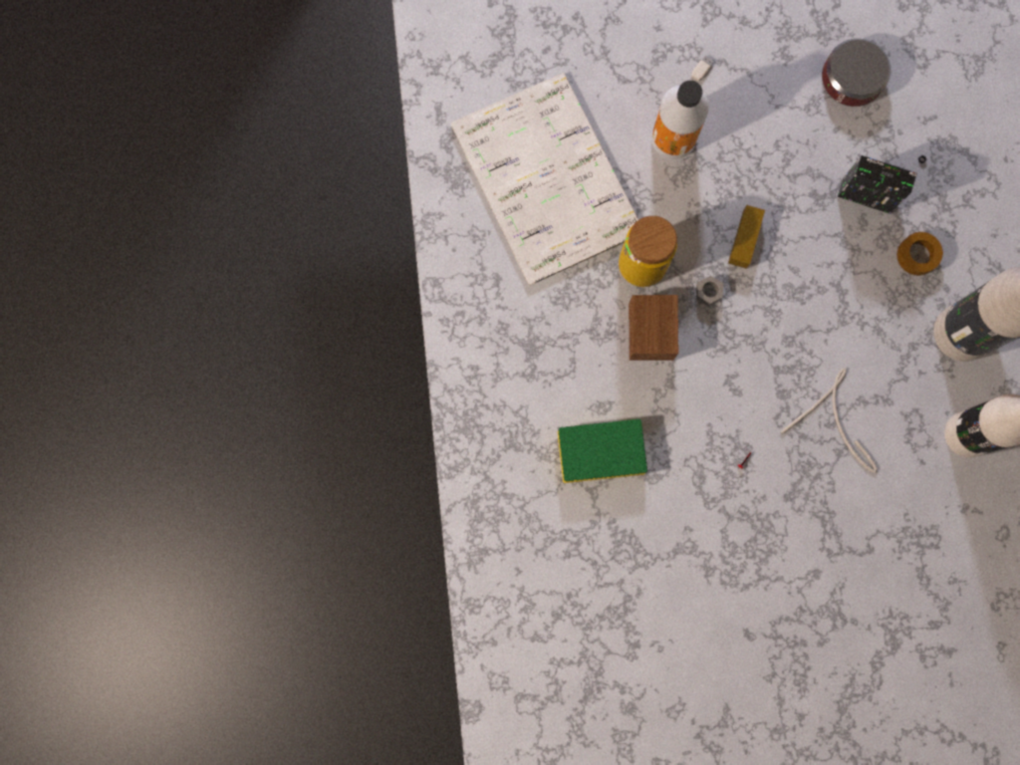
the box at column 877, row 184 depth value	5 feet.
